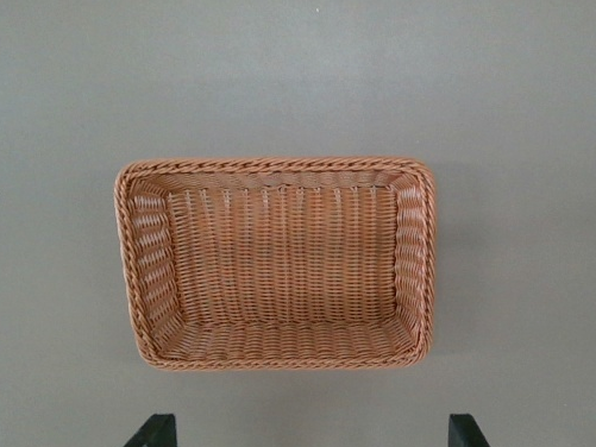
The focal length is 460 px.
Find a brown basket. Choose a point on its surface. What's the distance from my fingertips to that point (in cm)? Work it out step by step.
Where the fingertips would meet: pixel (313, 424), depth: about 16.4 cm
Brown basket: pixel (263, 262), depth: about 56.3 cm
Forward = object depth - fingertip depth = 56.3 - 16.4 = 39.9 cm
Right of the fingertips: about -8.6 cm
Down from the fingertips: about -4.8 cm
Distance = sqrt(forward^2 + right^2 + down^2) = sqrt(39.9^2 + (-8.6)^2 + (-4.8)^2) = 41.1 cm
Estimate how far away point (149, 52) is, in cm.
50.9
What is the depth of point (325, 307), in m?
0.579
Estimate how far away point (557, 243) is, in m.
0.570
